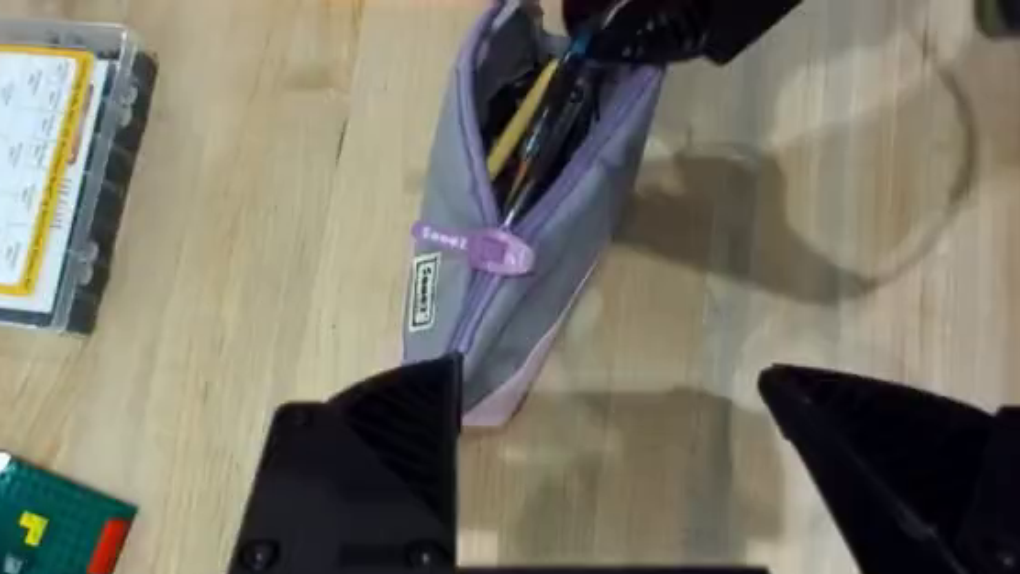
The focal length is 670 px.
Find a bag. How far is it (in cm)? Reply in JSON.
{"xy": [498, 277], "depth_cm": 29.6}
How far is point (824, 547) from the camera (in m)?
0.344
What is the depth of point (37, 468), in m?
0.408
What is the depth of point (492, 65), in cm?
34.1
